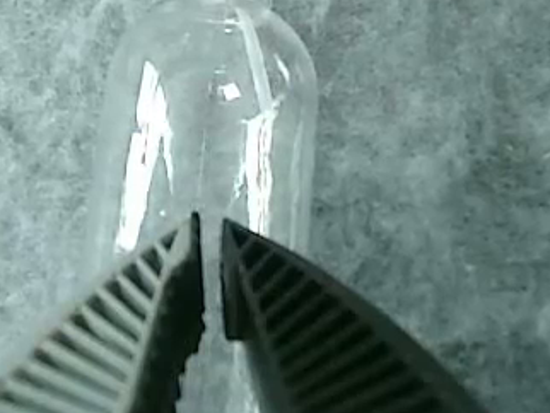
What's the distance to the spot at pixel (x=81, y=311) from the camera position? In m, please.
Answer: 0.110 metres
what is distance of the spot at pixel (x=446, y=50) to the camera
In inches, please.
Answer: 7.6 inches
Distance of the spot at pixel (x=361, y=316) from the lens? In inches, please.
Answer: 4.2 inches
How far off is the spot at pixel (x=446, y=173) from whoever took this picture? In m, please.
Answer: 0.191 metres
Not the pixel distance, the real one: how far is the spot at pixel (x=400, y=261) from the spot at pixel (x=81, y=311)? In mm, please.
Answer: 96 millimetres
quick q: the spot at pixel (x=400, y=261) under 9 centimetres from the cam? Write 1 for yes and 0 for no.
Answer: 0
